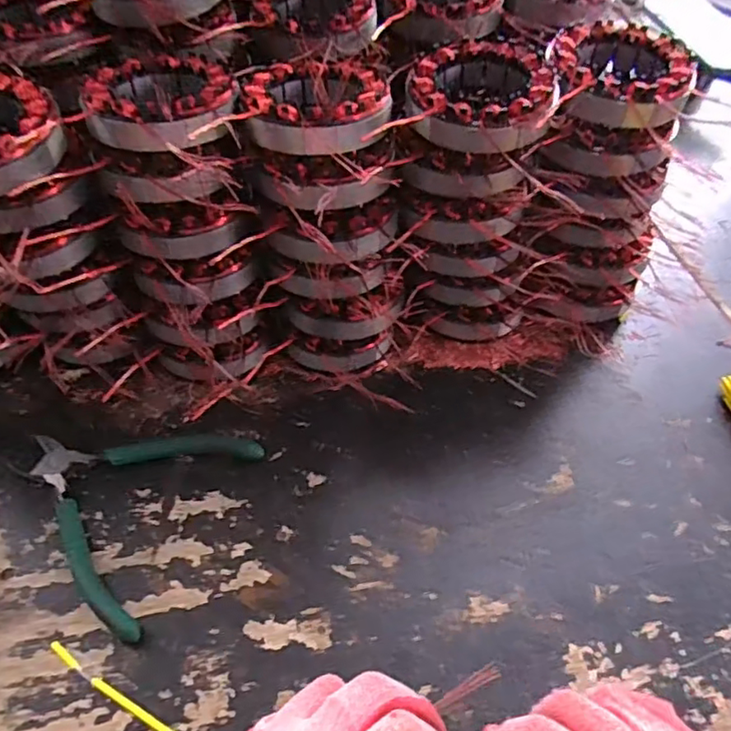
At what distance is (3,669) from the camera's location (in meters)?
0.313

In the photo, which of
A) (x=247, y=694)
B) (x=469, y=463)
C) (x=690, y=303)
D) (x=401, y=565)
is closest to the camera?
(x=247, y=694)

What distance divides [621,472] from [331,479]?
192mm

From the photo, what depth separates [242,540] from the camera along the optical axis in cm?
36.6

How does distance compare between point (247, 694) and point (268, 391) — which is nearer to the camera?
point (247, 694)

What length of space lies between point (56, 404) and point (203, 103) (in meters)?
0.232

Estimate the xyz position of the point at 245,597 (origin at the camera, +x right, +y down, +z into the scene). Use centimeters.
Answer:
(-6.7, 13.0, 34.3)

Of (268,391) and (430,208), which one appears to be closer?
(430,208)

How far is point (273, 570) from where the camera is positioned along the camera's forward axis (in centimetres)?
35.3

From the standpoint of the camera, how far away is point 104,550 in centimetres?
35.9

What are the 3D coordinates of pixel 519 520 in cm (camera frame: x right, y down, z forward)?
(9.5, 9.6, 38.0)

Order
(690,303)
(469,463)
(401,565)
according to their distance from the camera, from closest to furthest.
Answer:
(401,565)
(469,463)
(690,303)

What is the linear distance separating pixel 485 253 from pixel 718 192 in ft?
1.156

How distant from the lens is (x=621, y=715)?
0.230m

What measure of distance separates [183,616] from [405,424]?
18.2 centimetres

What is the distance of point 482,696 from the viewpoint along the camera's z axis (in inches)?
12.19

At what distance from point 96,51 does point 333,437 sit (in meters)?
0.309

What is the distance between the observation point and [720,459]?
16.19 inches

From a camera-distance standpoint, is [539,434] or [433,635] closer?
[433,635]

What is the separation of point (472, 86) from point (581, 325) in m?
0.198

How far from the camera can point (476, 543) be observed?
369mm

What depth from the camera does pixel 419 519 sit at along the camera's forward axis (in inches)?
14.96

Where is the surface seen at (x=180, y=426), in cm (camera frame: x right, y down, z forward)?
(-12.7, 4.1, 41.9)
